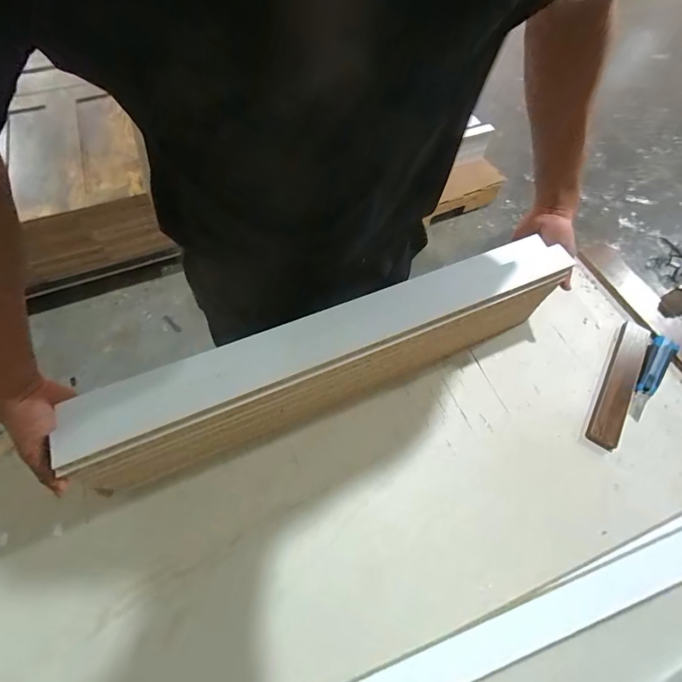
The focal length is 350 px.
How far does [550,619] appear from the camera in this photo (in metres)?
0.436

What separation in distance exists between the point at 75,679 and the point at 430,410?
0.600 metres

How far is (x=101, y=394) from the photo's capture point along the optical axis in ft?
1.459

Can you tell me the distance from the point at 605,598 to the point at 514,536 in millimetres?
112

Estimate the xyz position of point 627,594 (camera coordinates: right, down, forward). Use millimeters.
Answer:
(354, 313, 433)

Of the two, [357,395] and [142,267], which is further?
[142,267]

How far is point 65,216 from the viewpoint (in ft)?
4.004

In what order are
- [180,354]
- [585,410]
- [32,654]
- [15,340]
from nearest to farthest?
[15,340], [32,654], [585,410], [180,354]

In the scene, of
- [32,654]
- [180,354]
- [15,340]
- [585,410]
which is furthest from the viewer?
[180,354]

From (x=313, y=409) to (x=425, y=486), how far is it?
214 mm

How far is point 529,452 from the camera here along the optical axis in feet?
1.932

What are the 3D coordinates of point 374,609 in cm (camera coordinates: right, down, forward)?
(4.5, 36.1, 47.4)

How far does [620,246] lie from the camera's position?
1901 mm

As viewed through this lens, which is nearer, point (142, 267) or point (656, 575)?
point (656, 575)

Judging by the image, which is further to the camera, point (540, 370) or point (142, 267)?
point (142, 267)

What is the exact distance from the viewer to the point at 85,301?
153.4 centimetres

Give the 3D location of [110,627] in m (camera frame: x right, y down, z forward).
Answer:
(-0.306, 0.381, 0.466)

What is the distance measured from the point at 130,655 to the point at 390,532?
14.56 inches

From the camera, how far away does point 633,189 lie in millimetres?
2069

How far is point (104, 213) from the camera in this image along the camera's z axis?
129.4 cm

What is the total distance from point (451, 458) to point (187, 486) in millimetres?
421

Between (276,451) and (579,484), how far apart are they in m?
0.490

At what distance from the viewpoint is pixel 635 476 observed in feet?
1.842
